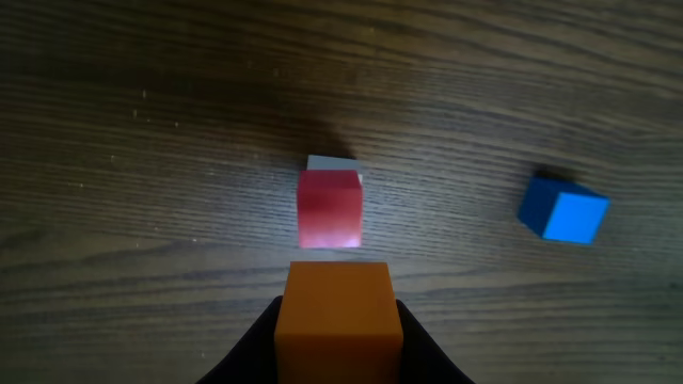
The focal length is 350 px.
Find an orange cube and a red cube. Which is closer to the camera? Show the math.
Orange cube: pixel (338, 309), depth ≈ 7.3 cm
Red cube: pixel (330, 208), depth ≈ 13.4 cm
Comparison: 7.3 < 13.4
Answer: orange cube
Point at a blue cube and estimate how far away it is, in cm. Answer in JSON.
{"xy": [564, 209], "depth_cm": 16.7}
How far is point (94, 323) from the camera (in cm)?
21.0
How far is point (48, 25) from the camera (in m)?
0.155
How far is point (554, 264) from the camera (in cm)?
20.8
